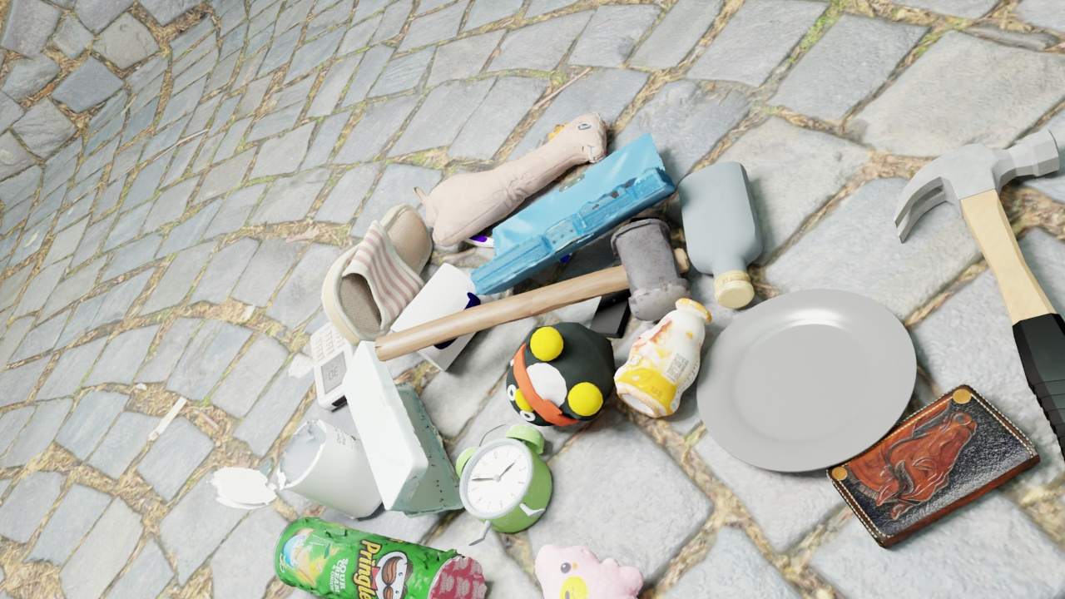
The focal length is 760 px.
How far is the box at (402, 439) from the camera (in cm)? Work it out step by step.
Edges: (365, 341), (427, 512)
True size ≈ 19.0 cm
Size in the image = √((427 − 365)² + (512 − 341)²) = 182 px
Depth = focal length × true size / size in the image = 760 × 19.0 / 182 = 79.3 cm
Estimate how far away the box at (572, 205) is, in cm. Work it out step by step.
Edges: (470, 275), (662, 162)
True size ≈ 24.7 cm
Size in the image = √((662 − 470)² + (275 − 162)²) = 223 px
Depth = focal length × true size / size in the image = 760 × 24.7 / 223 = 84.2 cm
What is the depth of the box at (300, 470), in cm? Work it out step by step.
Edges: (211, 481), (380, 496)
True size ≈ 17.3 cm
Size in the image = √((380 − 211)² + (496 − 481)²) = 170 px
Depth = focal length × true size / size in the image = 760 × 17.3 / 170 = 77.3 cm
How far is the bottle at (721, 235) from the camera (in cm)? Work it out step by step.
Edges: (713, 164), (737, 309)
True size ≈ 14.5 cm
Size in the image = √((737 − 713)² + (309 − 164)²) = 147 px
Depth = focal length × true size / size in the image = 760 × 14.5 / 147 = 75.0 cm
